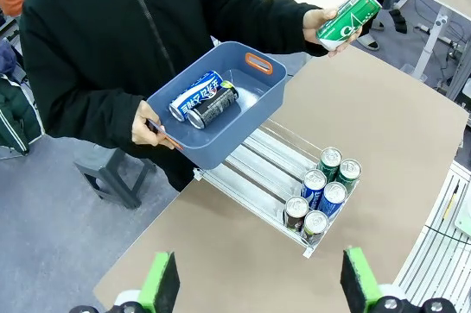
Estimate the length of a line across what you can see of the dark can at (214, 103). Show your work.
Real span ≈ 11.9 cm
Opposite edges: (192, 123), (234, 87)
Span in pixels = √((234 - 192)² + (123 - 87)²) = 55 px
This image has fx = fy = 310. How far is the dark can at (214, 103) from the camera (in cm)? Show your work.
Distance = focal length × real span / span in pixels = 310 × 11.9 / 55 = 67.1 cm
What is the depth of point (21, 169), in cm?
191.6
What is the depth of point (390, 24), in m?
2.56
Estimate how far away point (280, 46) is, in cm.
69.9
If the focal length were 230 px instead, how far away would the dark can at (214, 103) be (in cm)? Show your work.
Distance = focal length × real span / span in pixels = 230 × 11.9 / 55 = 49.8 cm
